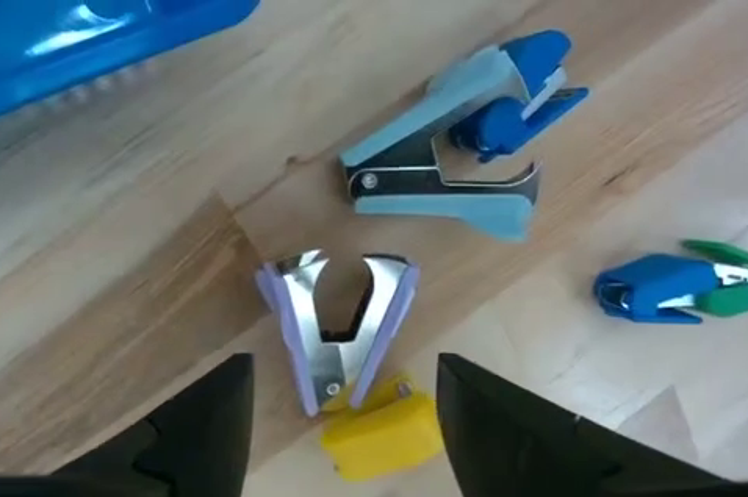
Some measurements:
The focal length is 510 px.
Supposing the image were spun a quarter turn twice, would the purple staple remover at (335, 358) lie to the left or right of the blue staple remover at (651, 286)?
right
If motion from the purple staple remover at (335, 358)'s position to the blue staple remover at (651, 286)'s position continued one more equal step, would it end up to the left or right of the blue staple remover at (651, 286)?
right
